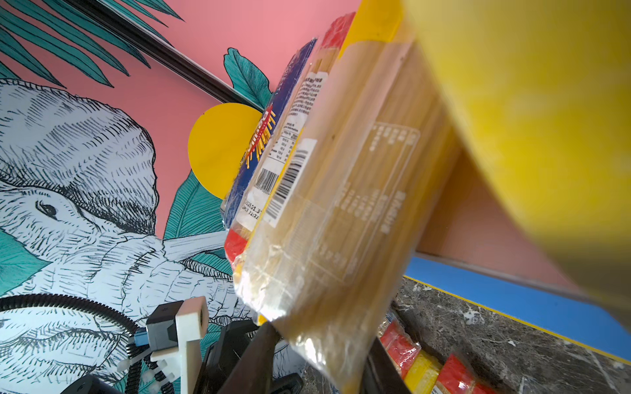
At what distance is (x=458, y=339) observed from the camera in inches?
16.10

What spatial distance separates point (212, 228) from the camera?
60.7cm

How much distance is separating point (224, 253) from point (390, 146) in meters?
0.629

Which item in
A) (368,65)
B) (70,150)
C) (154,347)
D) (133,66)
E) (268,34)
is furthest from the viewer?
(133,66)

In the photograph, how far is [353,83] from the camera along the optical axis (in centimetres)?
10.0

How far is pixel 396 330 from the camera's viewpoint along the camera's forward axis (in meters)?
0.468

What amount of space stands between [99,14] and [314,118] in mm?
641

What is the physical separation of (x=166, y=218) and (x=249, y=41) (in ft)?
1.402

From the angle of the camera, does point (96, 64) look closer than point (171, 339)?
No

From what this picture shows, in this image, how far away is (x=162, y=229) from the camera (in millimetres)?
549

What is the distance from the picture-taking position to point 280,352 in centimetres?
72.3

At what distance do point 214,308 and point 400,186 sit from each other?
26.94 inches

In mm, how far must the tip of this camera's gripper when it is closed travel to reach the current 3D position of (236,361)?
238

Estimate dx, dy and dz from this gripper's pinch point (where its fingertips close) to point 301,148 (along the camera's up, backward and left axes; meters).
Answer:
(0.076, -0.016, 0.006)

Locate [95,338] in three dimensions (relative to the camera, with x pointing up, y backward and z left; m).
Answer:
(-0.289, -0.504, 0.495)

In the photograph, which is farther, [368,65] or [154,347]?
[154,347]

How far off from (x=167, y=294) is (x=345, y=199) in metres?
0.652

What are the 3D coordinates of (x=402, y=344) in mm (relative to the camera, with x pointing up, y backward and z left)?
(-264, -441, -180)

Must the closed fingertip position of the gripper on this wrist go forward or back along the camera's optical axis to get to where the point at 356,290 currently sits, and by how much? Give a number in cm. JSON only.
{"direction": "back", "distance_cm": 1.9}

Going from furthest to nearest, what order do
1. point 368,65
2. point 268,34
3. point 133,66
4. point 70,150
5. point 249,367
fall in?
1. point 133,66
2. point 70,150
3. point 268,34
4. point 368,65
5. point 249,367

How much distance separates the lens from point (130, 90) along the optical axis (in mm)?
506

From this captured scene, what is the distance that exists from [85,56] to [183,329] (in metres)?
0.593

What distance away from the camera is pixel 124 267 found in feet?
1.696

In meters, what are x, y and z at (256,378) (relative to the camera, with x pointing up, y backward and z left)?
(-0.048, -0.064, 0.016)

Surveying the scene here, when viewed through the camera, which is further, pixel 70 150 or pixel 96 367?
pixel 96 367

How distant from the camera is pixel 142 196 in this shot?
1.723 ft

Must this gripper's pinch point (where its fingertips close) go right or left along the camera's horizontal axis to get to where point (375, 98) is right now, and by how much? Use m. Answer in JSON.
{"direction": "right", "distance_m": 0.025}
